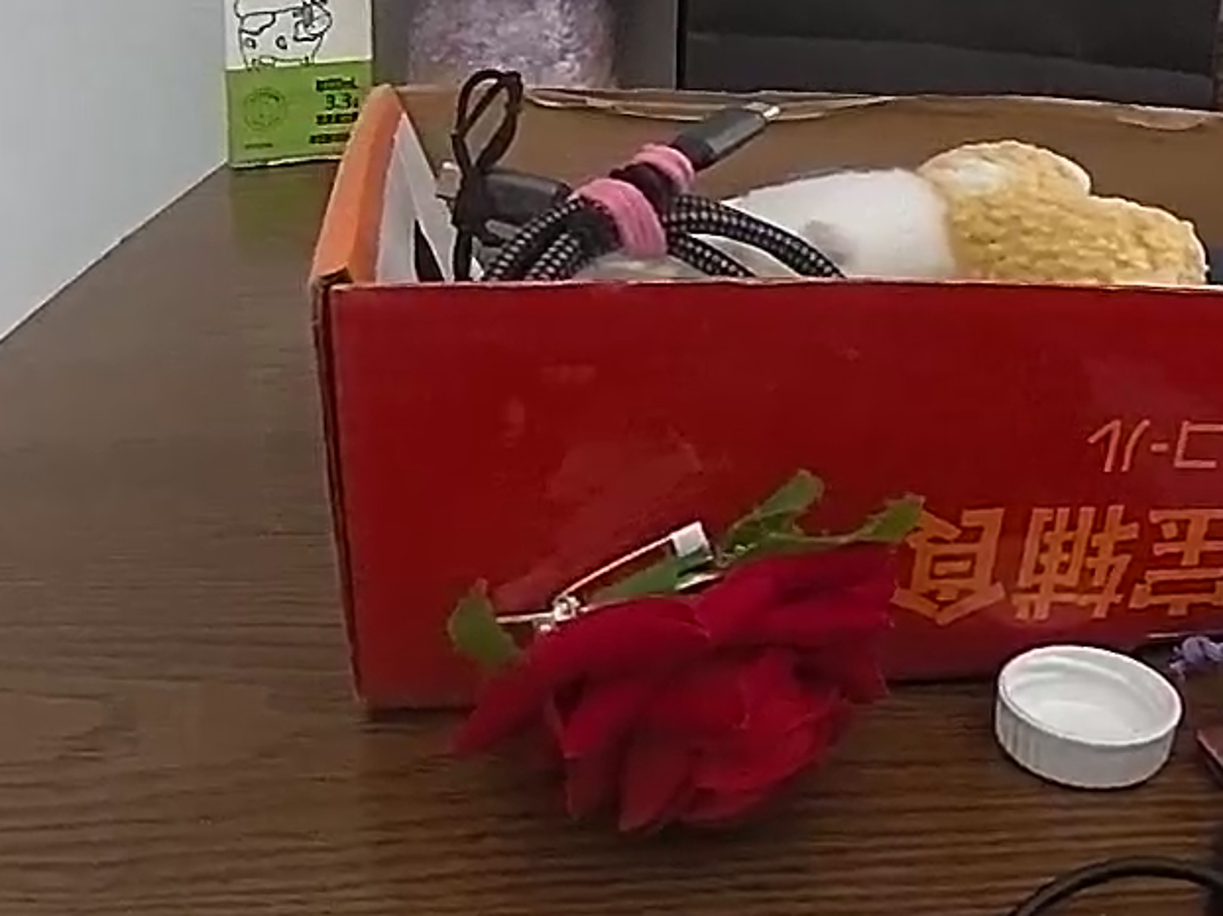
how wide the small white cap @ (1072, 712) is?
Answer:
29 millimetres
